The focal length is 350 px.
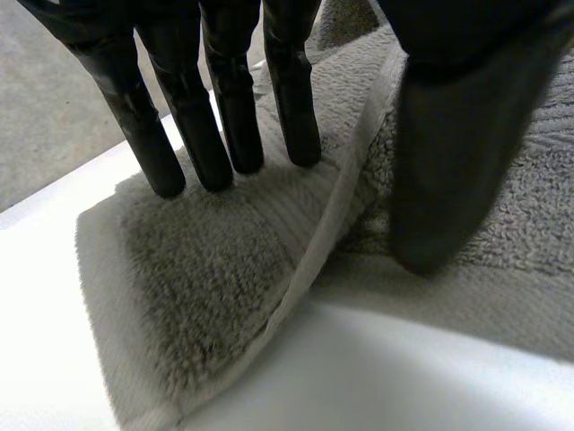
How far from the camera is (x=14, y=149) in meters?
0.503

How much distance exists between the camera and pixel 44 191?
20.27 inches

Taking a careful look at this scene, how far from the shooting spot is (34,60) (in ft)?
1.640

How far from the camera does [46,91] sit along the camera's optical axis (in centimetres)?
51.4

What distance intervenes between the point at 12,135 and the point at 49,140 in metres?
0.045

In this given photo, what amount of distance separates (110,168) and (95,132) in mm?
116

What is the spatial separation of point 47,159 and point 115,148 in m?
0.097

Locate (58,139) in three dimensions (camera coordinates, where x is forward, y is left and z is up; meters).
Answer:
(0.535, 0.351, 0.121)

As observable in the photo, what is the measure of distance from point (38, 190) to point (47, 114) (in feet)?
0.378

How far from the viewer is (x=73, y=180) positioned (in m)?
0.512

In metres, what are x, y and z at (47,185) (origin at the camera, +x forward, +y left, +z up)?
(0.534, 0.369, 0.051)

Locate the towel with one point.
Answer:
(207,270)

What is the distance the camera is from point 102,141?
1.882ft

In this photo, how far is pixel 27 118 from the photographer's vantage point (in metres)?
0.507

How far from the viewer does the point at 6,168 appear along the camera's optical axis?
0.502 m
